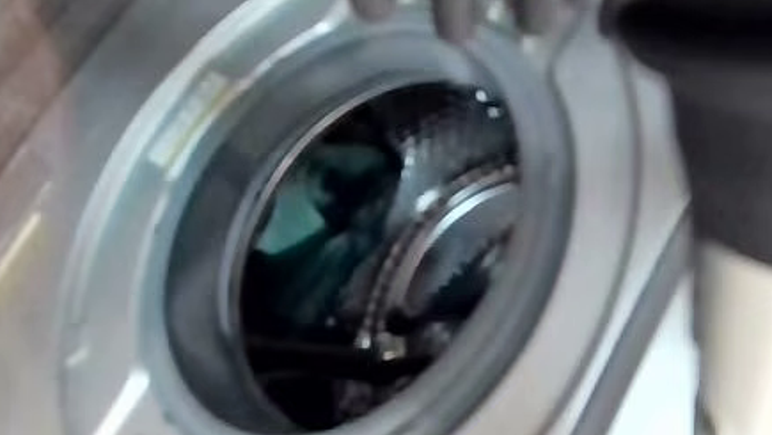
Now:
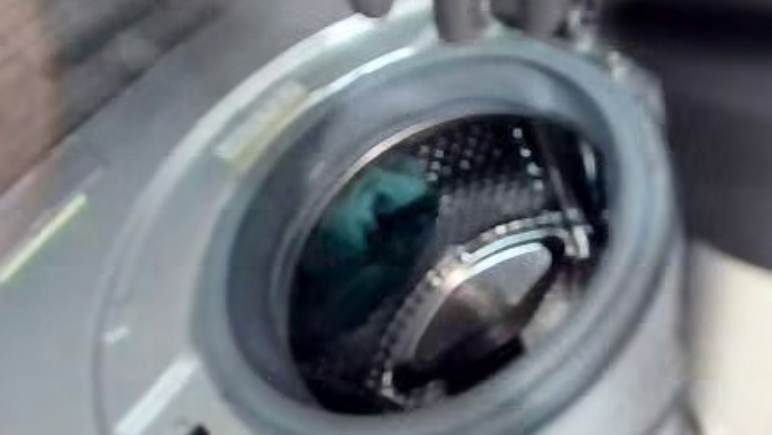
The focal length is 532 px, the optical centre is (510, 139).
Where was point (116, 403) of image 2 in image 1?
[82, 426]
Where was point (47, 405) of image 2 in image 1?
[27, 426]
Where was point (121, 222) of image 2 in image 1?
[72, 240]
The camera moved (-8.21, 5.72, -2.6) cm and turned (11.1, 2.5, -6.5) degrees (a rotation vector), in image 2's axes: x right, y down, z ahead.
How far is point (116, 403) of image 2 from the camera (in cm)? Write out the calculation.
In image 1: (82, 426)
Lens distortion: small
Without the rotation = (82, 426) rotated by (-11.1, -2.5, 6.5) degrees = (-61, 528)
Disparity in x = -61 − 116 = -177 px
Pixels from centre = -61 − 510 = -571 px
Depth = (focal length × move right − pixels from centre × move ahead) / disparity = (532 × (-8.21) − (-571) × (-2.6)) / (-177) = (-4367.72 − 1484.6) / (-177) = -5852.32 / (-177) = 33.1 cm
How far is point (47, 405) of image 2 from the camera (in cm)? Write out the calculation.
In image 1: (27, 426)
Lens distortion: small
Without the rotation = (27, 426) rotated by (-11.1, -2.5, 6.5) degrees = (-127, 522)
Disparity in x = -127 − 47 = -174 px
Pixels from centre = -127 − 510 = -637 px
Depth = (focal length × move right − pixels from centre × move ahead) / disparity = (532 × (-8.21) − (-637) × (-2.6)) / (-174) = (-4367.72 − 1656.2) / (-174) = -6023.92 / (-174) = 34.6 cm
